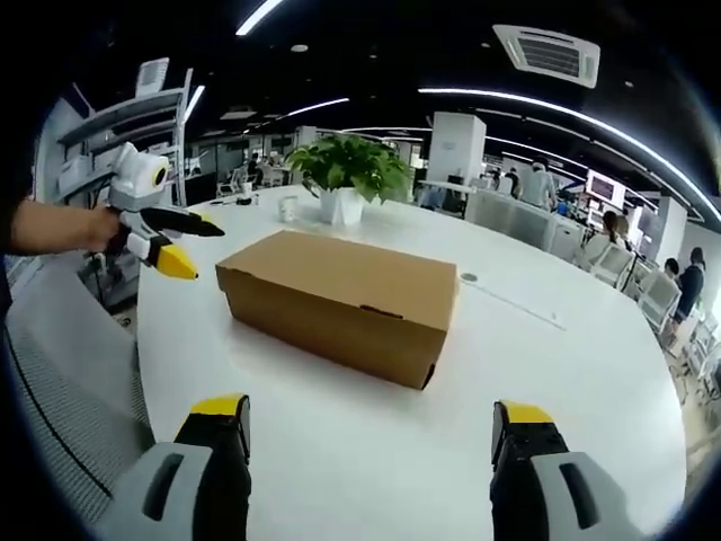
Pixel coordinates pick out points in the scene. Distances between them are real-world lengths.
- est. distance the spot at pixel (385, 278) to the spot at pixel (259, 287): 146 mm.
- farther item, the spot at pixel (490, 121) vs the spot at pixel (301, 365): The spot at pixel (490, 121).
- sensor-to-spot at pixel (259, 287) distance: 255 mm.
